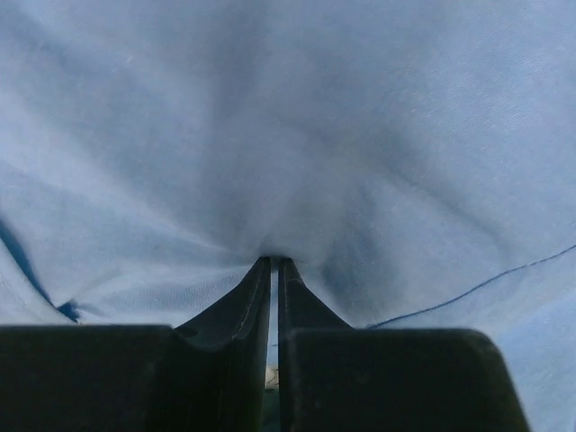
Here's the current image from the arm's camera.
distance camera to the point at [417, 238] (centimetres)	13.0
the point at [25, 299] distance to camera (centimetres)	15.7
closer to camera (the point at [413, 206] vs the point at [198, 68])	point at [198, 68]
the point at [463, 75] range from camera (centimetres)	10.2
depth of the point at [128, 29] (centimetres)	9.5
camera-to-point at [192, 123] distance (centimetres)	11.3
